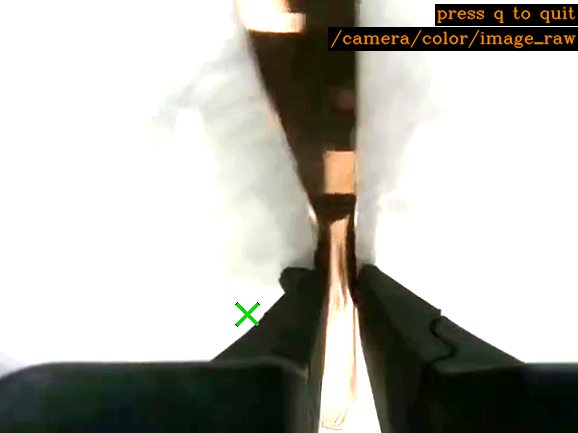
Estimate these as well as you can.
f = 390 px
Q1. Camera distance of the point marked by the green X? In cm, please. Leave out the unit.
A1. 12.2

